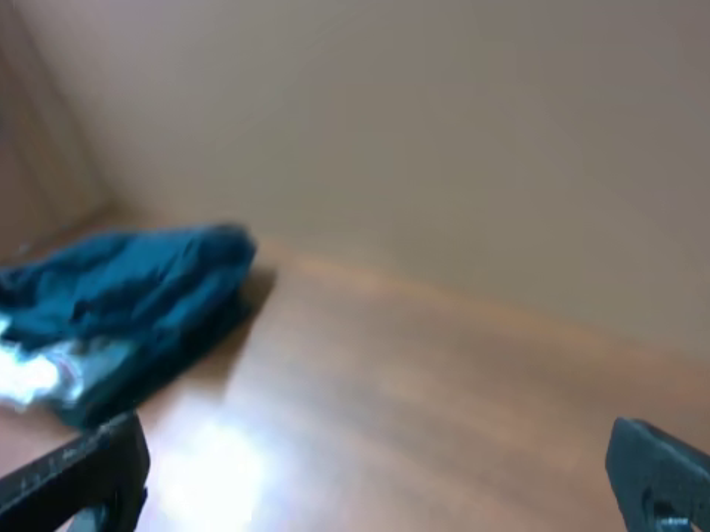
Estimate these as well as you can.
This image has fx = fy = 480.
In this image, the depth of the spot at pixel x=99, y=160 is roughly 0.95 m.
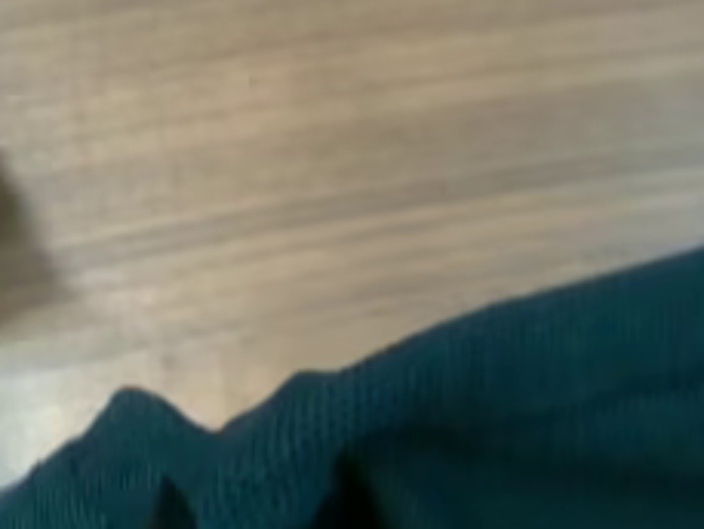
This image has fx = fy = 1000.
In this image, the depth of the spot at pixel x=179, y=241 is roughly 0.47 m.
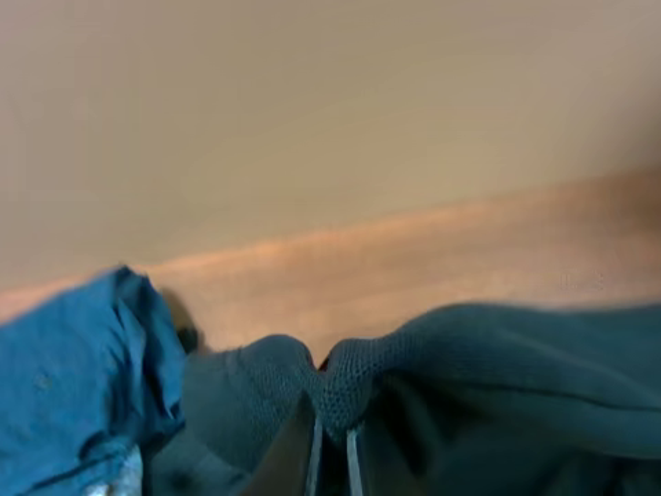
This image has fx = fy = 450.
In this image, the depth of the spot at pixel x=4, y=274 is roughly 0.61 m.
